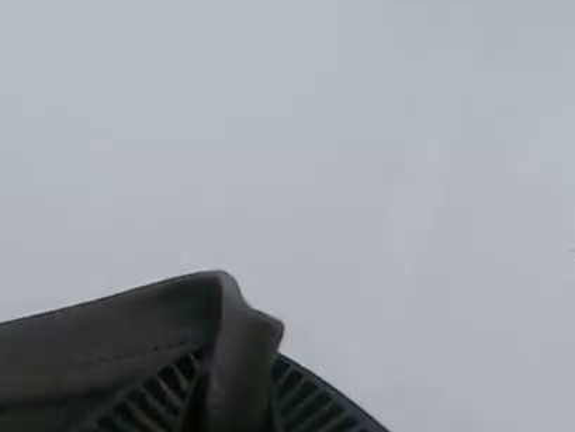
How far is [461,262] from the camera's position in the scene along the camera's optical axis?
53.0 centimetres

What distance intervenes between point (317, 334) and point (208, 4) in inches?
11.71

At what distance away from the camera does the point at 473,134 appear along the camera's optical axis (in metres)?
0.54

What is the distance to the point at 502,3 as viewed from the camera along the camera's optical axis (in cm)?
55.1

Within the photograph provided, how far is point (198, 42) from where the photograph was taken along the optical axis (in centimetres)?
55.2

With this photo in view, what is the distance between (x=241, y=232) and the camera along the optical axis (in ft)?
1.75

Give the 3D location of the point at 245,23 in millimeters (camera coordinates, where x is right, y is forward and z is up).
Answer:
(-37, 553, 167)

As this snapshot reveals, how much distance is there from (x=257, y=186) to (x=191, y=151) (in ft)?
0.21

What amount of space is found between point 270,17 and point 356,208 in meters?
0.18

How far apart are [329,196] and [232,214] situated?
0.275 feet

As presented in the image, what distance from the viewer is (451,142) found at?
1.773 ft

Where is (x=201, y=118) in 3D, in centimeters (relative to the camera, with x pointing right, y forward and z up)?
(-7.4, 54.5, 8.3)

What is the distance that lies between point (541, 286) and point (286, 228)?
0.22 meters

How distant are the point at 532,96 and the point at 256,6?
0.813 feet

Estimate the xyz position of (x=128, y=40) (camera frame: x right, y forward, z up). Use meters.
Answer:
(-0.137, 0.552, 0.152)

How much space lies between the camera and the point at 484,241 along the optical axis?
531 mm

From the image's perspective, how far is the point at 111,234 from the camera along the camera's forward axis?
53.8 cm

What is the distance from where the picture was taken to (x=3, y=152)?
545mm
